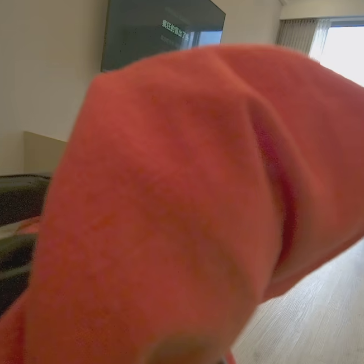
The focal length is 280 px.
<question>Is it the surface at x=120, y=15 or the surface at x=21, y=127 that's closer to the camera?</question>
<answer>The surface at x=21, y=127.</answer>
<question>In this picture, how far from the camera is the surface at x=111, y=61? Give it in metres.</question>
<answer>About 1.54 meters.</answer>
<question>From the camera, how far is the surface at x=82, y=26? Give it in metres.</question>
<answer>About 1.43 meters.</answer>
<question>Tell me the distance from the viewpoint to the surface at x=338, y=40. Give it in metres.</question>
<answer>About 3.23 meters.</answer>
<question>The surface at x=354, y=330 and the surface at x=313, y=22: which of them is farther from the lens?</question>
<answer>The surface at x=313, y=22.</answer>
